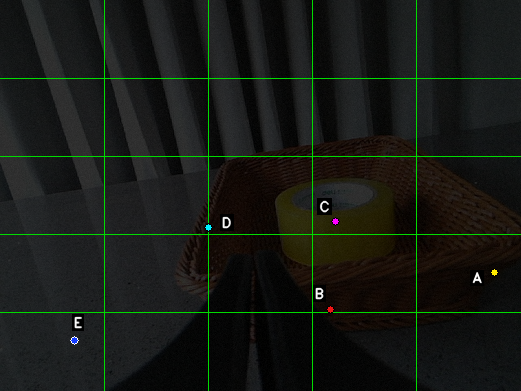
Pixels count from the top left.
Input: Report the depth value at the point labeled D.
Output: Approx. 0.359m.
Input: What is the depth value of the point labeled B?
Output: Approx. 0.274m.
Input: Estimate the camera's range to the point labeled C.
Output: Approx. 0.333m.
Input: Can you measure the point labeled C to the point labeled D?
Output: Approx. 0.113m.
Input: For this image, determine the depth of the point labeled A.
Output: Approx. 0.257m.
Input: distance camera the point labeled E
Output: Approx. 0.335m.
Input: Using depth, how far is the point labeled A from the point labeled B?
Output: Approx. 0.108m.
